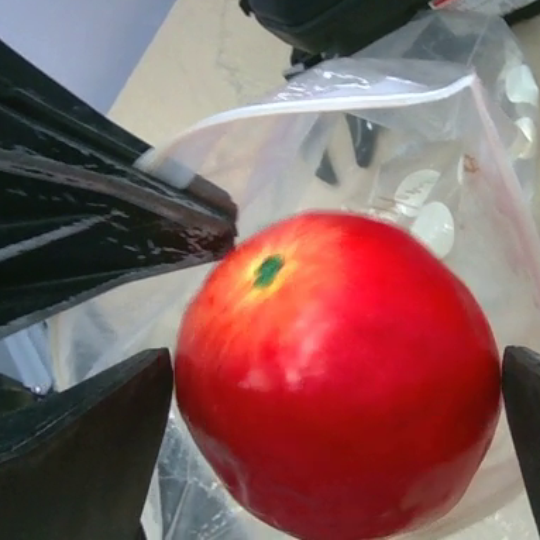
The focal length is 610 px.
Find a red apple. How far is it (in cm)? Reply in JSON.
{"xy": [340, 357], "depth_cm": 11.6}
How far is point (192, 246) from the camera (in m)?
0.154
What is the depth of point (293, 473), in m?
0.117
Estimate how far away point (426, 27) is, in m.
0.327
